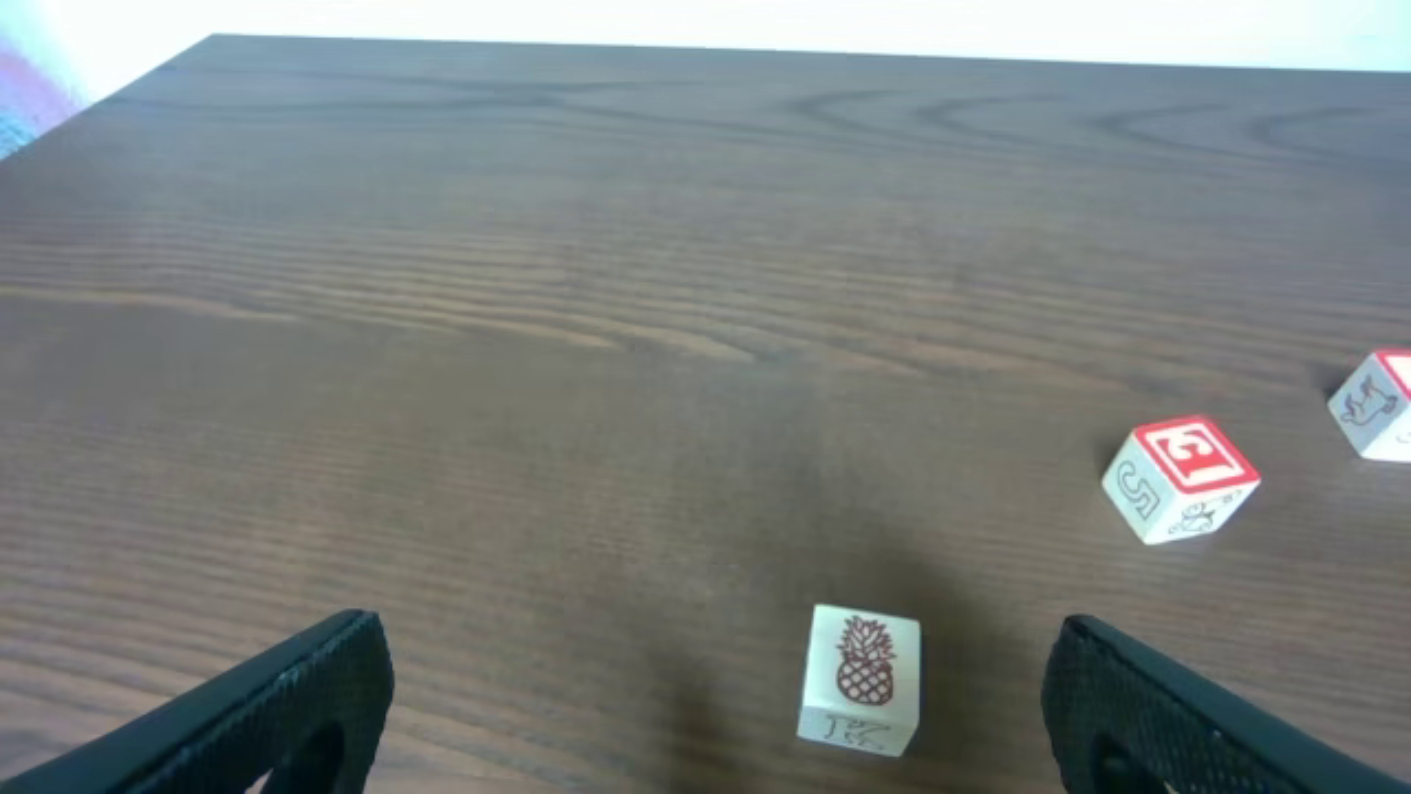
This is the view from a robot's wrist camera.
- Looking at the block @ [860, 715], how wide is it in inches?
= 1.2
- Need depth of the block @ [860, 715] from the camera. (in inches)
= 7.4
